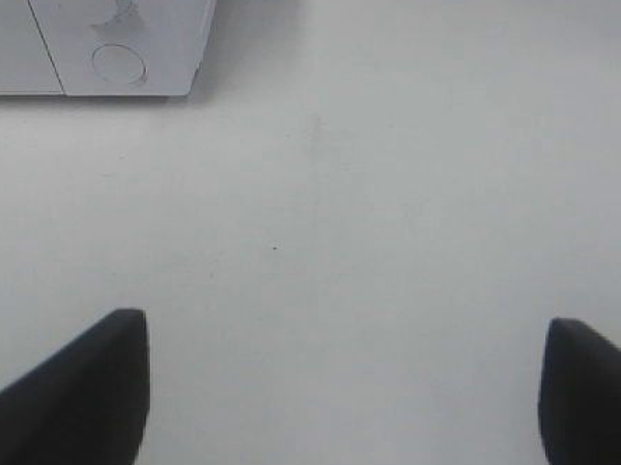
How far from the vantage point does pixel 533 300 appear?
0.40m

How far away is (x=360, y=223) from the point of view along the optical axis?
17.55 inches

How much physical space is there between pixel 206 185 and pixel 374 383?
18.1 centimetres

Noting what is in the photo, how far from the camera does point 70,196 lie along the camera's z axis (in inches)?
18.59

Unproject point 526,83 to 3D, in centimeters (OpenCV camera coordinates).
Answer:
(16.7, -11.5, 52.8)

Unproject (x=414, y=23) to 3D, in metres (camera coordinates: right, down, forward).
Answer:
(0.088, -0.179, 0.585)

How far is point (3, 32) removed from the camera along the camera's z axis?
476 mm

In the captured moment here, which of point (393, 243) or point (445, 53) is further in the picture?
point (445, 53)

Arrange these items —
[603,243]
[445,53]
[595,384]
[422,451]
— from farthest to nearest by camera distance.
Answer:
[445,53], [603,243], [422,451], [595,384]

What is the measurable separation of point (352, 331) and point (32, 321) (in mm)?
179

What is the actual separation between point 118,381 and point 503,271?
1.124ft

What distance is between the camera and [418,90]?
52.8cm

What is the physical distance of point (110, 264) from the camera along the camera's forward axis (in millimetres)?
435

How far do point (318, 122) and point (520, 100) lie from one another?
0.505 feet

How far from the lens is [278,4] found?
2.002 ft

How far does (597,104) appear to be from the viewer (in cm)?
51.0

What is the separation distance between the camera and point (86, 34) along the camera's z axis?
472 mm

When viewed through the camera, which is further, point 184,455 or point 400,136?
point 400,136

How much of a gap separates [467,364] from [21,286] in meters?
0.26

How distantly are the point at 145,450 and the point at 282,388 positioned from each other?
7.2 centimetres

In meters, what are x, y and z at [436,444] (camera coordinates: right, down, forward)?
(0.062, 0.104, 0.353)

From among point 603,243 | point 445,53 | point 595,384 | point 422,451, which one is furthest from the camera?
point 445,53

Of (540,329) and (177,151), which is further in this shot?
(177,151)
